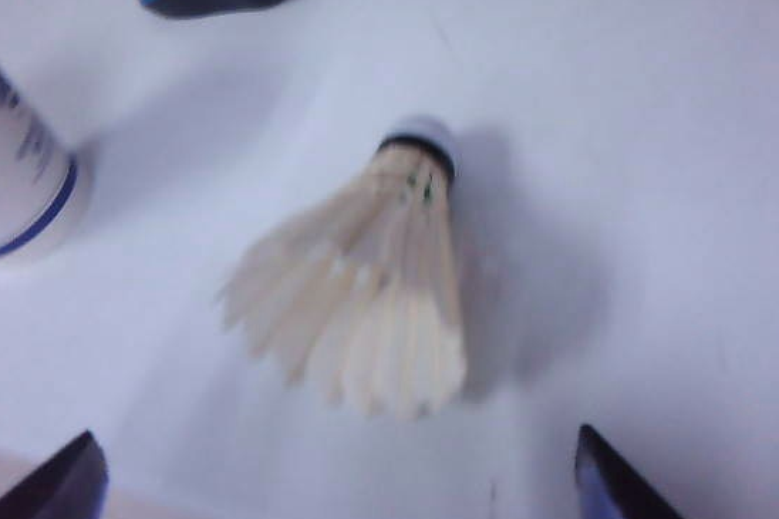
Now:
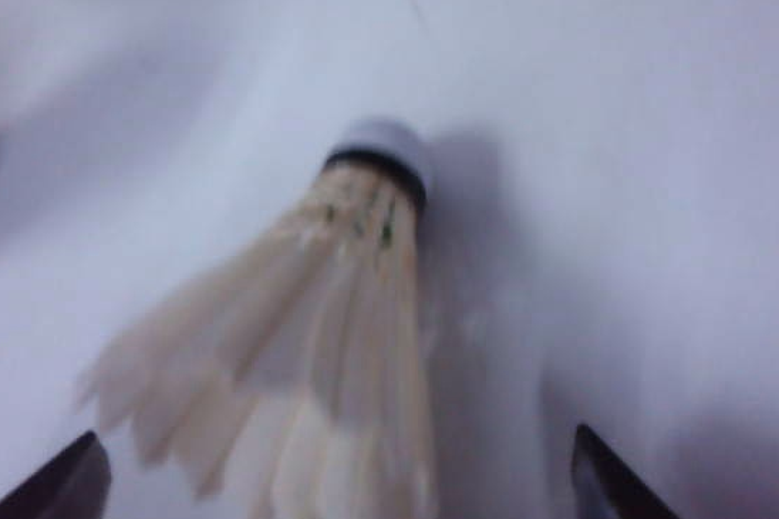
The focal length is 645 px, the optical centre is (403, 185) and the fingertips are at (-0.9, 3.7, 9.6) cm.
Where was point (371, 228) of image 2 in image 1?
[417, 188]
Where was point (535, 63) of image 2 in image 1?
[538, 76]
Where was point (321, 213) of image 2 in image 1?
[381, 176]
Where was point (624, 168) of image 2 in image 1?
[605, 151]
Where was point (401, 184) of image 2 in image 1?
[437, 161]
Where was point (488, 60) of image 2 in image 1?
[501, 74]
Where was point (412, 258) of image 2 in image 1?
[446, 211]
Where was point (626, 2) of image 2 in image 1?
[610, 30]
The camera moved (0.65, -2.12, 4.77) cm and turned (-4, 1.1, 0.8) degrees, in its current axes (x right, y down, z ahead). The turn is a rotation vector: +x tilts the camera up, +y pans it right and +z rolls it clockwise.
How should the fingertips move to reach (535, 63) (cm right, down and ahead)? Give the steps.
In image 1: (538, 76)
Lens distortion: small
Without the rotation = (538, 76) rotated by (4, -1.1, -0.8) degrees = (525, 28)
Parallax in y = 28 - 63 = -35 px
Pixels from centre = 28 - 185 = -157 px
Depth = (focal length * move down - pixels from centre * move ahead) / parallax = (645 * (-2.12) - (-157) * 4.77) / (-35) = (-1367.4 - (-748.89)) / (-35) = -618.51 / (-35) = 17.7 cm
Right of the camera = (x - centre x) * depth / focal length = (535 - 403) * 17.7 / 645 = 3.6 cm
Down from the camera = (y - centre y) * depth / focal length = (63 - 185) * 17.7 / 645 = -3.3 cm
From the fingertips = (right, down, depth) - fingertips = (3.6, -3.3, 17.7) - (-0.9, 3.7, 9.6) = (4.5, -7.0, 8.1) cm
Between the fingers? no
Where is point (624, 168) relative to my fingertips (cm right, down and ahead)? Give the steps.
In image 1: (605, 151)
Lens distortion: small
Without the rotation = (605, 151) rotated by (4, -1.1, -0.8) degrees = (592, 103)
Parallax in y = 103 - 168 = -65 px
Pixels from centre = 103 - 185 = -82 px
Depth = (focal length * move down - pixels from centre * move ahead) / parallax = (645 * (-2.12) - (-82) * 4.77) / (-65) = (-1367.4 - (-391.14)) / (-65) = -976.26 / (-65) = 15.0 cm
Right of the camera = (x - centre x) * depth / focal length = (624 - 403) * 15.0 / 645 = 5.1 cm
Down from the camera = (y - centre y) * depth / focal length = (168 - 185) * 15.0 / 645 = -0.4 cm
From the fingertips = (right, down, depth) - fingertips = (5.1, -0.4, 15.0) - (-0.9, 3.7, 9.6) = (6.0, -4.1, 5.4) cm
Between the fingers? no
